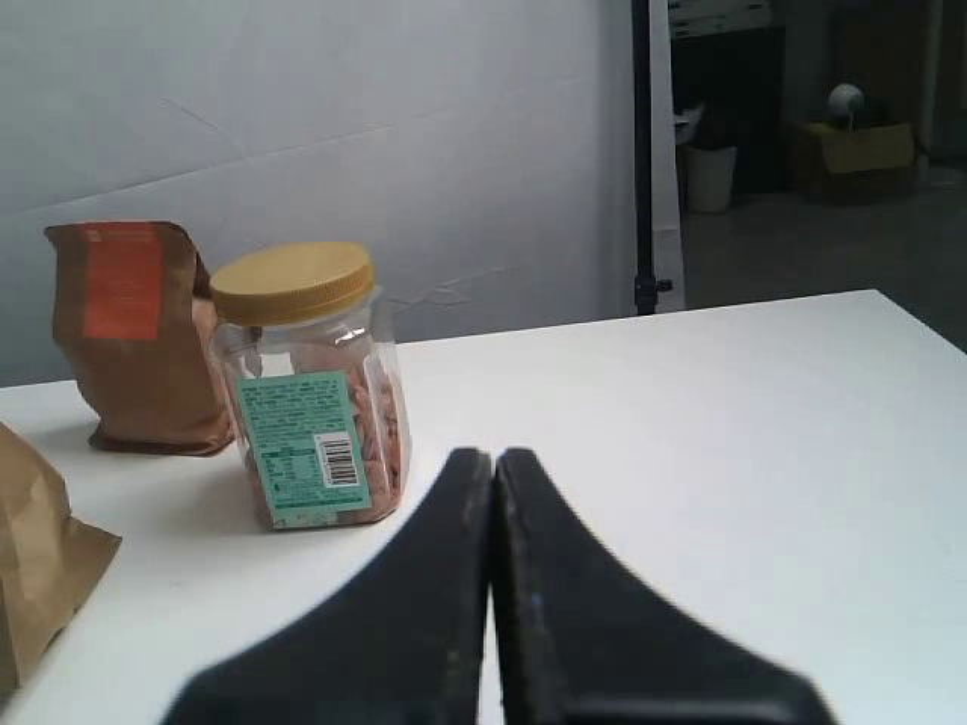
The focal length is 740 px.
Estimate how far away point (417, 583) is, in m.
0.08
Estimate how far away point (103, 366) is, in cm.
57.1
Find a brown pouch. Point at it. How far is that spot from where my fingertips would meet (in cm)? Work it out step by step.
Where the fingertips would meet: pixel (491, 539), depth ≈ 12.0 cm
Brown pouch: pixel (136, 317), depth ≈ 55.6 cm
Ahead = object depth − fingertip depth = 55.6 − 12.0 = 43.6 cm
Right of the fingertips ≈ -25.7 cm
Down from the fingertips ≈ -4.3 cm
Total distance = √(ahead² + right² + down²) = √(43.6² + (-25.7)² + (-4.3)²) = 50.8 cm
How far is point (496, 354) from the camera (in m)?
0.68
